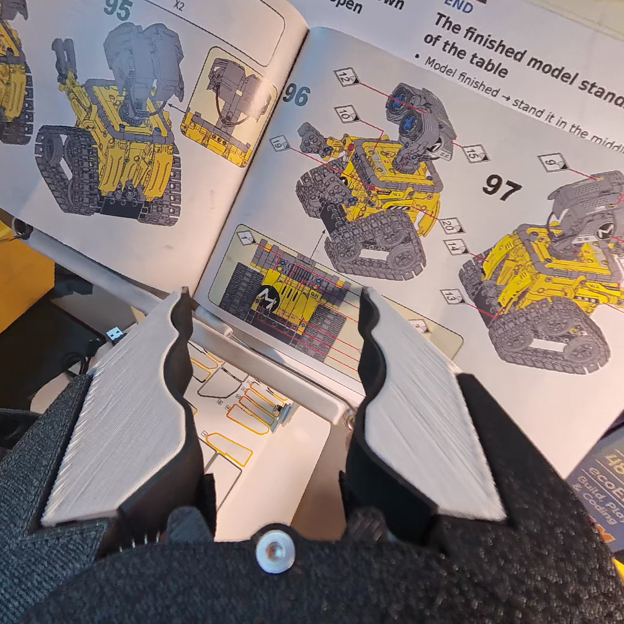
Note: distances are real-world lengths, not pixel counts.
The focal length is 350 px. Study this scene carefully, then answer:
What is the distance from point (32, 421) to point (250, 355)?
0.083 metres

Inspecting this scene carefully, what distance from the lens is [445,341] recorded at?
153 mm

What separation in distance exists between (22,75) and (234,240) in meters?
0.114

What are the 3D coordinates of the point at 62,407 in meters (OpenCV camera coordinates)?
(-0.057, 0.022, 0.074)

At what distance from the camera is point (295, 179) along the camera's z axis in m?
0.155

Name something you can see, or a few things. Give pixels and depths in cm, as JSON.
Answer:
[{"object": "sticker sheet", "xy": [246, 417], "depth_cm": 30.9}]

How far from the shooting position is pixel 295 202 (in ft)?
0.512

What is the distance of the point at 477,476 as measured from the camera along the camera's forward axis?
0.069m

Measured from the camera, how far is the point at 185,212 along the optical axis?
0.511 feet

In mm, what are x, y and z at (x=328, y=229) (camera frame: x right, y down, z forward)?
(5, -36, 155)

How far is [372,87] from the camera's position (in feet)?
0.487

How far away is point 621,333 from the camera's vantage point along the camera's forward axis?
14.7 centimetres

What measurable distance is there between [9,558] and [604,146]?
203mm

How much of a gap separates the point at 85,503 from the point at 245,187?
0.446 ft

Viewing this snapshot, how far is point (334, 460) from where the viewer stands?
323 millimetres
